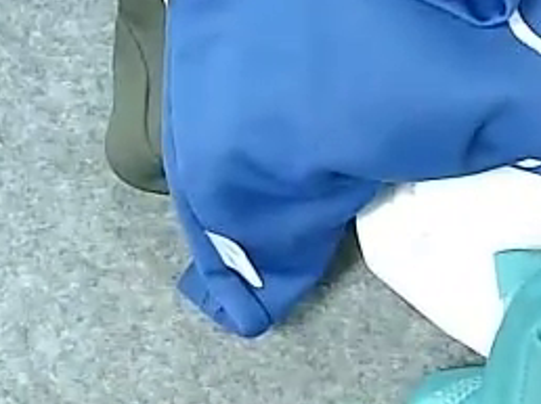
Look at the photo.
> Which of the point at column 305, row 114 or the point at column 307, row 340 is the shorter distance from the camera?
The point at column 305, row 114.
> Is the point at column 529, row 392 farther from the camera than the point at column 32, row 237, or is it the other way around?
The point at column 32, row 237.
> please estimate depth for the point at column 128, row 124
Roughly 10.6 inches.
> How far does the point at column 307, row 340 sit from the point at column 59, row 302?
Roughly 3.1 inches.
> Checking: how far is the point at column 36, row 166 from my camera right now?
Roughly 12.0 inches.
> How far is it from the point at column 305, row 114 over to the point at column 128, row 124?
Roughly 2.6 inches.
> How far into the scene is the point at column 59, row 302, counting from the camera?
Roughly 11.6 inches.
